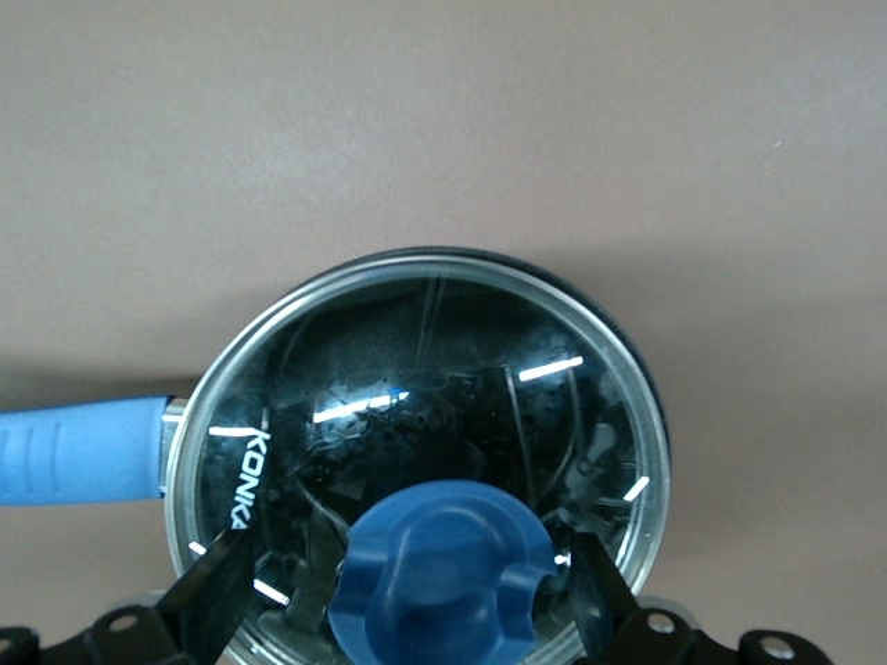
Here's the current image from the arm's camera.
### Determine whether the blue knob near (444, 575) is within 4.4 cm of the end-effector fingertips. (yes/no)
yes

